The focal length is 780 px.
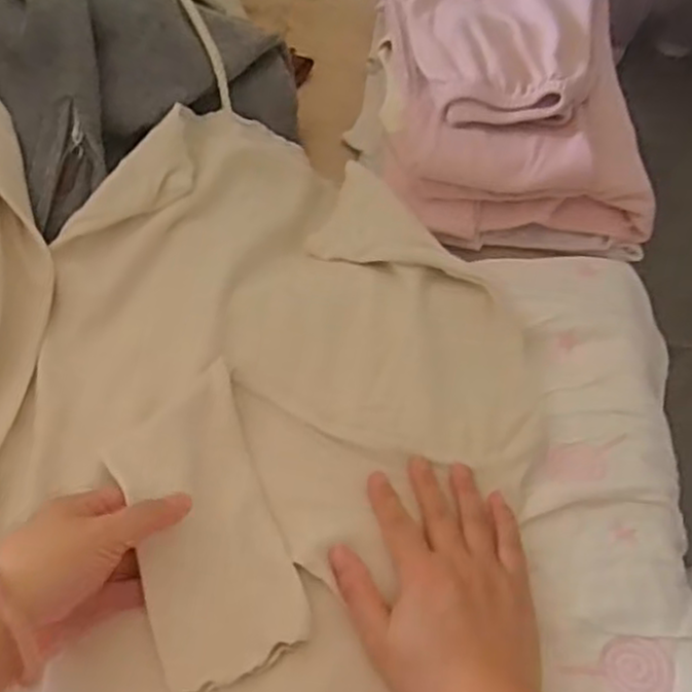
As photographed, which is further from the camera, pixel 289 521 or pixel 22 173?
pixel 22 173

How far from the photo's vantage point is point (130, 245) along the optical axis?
57.8 cm

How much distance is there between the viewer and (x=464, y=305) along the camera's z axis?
22.28 inches

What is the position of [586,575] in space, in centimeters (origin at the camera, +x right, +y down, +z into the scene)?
(14.2, 13.6, 46.2)

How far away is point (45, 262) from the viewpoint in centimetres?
55.7

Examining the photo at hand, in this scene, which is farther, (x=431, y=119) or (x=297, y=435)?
(x=431, y=119)

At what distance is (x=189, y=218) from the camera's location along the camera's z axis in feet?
1.923

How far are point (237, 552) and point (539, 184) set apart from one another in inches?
14.40

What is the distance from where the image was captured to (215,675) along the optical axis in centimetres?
40.6

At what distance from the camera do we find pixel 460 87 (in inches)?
25.33

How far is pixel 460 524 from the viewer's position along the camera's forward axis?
18.42 inches

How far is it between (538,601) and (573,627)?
0.93 inches

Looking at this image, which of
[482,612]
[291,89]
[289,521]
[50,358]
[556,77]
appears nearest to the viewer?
[482,612]

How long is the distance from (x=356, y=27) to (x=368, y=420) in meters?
0.524

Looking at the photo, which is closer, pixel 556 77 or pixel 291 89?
pixel 556 77

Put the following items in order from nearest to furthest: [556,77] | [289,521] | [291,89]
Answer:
[289,521], [556,77], [291,89]

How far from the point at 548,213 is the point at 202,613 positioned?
0.403m

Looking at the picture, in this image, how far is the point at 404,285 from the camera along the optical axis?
57.9 centimetres

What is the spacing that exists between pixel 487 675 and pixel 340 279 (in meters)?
0.306

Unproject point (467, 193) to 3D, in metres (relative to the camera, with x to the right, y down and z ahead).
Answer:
(0.098, -0.123, 0.630)

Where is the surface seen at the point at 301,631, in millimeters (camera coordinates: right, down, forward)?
(-24, 157, 425)

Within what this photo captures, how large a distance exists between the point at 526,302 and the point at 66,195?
0.353 metres

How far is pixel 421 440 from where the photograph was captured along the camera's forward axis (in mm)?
519
